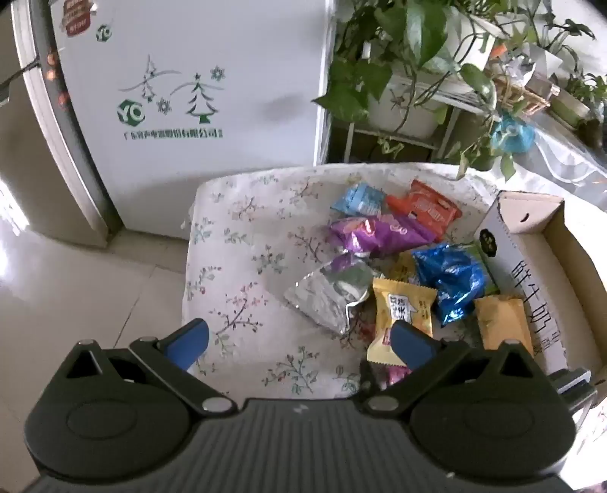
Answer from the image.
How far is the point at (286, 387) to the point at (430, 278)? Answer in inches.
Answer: 6.7
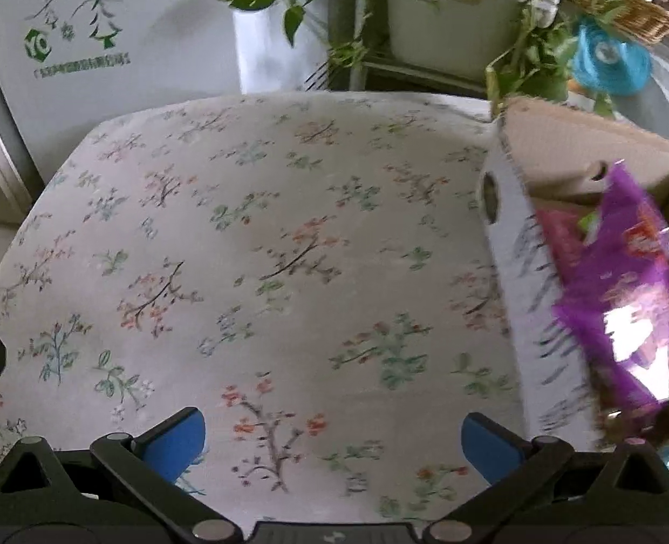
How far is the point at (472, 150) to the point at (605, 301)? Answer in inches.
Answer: 9.9
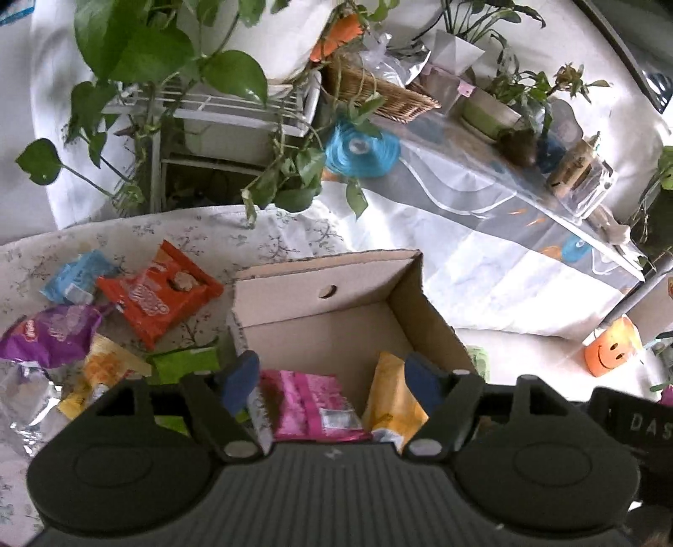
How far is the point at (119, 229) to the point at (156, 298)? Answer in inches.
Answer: 6.0
